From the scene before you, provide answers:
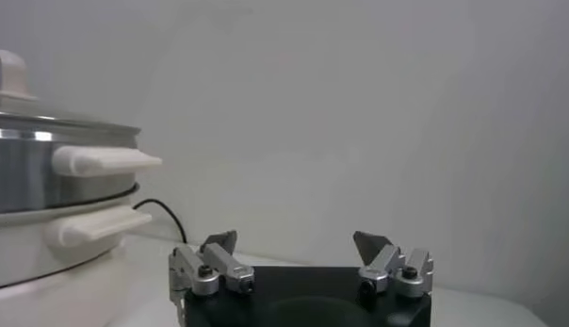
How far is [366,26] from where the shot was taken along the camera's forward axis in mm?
523

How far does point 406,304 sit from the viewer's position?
138 mm

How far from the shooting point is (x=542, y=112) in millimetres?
474

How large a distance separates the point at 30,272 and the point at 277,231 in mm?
391

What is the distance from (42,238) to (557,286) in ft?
2.244

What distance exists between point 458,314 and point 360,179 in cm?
24.3

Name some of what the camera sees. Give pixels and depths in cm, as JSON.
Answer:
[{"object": "steamer wall", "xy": [42, 174], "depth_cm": 23.7}]

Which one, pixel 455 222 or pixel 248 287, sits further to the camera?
pixel 455 222

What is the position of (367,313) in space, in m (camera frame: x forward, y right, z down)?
(0.130, 0.035, 0.063)

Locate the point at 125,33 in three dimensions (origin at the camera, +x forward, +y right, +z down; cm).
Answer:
(63.2, -32.9, -26.9)

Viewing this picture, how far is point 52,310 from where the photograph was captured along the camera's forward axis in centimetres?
25.7

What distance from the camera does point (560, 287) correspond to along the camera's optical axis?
486mm

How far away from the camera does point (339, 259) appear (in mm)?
559

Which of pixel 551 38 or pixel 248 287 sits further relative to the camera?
pixel 551 38

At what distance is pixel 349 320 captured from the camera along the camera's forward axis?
0.404 ft

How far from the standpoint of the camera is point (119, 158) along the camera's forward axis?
265 mm

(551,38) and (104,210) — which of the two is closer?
(104,210)

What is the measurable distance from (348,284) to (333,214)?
16.08 inches
